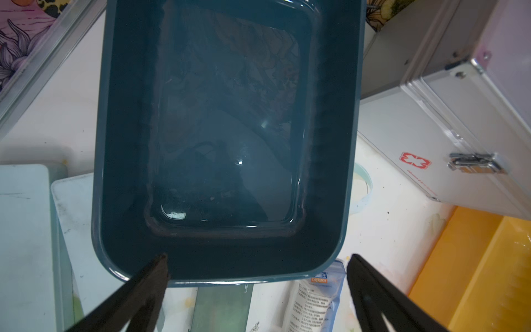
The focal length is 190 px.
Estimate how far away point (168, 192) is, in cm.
23.2
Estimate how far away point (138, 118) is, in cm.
21.8
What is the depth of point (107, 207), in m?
0.167
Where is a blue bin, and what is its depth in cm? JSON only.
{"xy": [229, 81], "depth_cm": 24.4}
